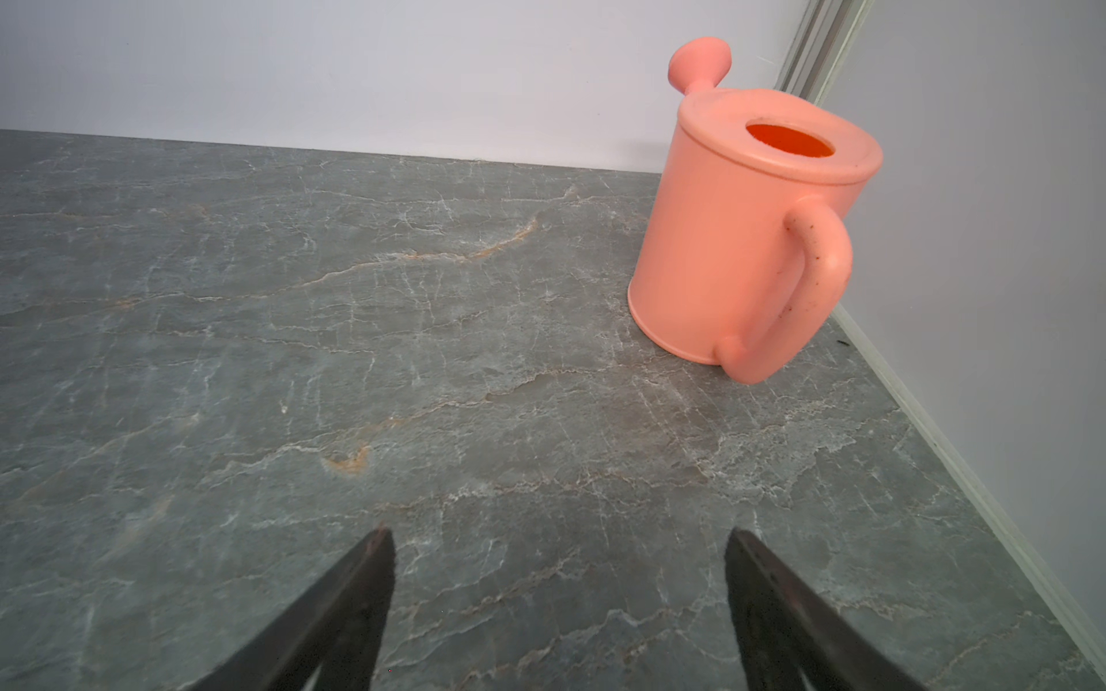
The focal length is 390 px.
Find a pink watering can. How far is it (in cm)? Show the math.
Pixel: (748, 240)
Edge pixels: (658, 191), (851, 244)
Span in pixels = sqrt((851 - 658)^2 + (244 - 191)^2) = 200 px
Real span: about 9.1 cm
Distance = focal length * real span / span in pixels = 390 * 9.1 / 200 = 17.7 cm
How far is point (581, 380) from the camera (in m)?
0.22
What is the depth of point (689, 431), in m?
0.21
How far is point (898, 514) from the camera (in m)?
0.19
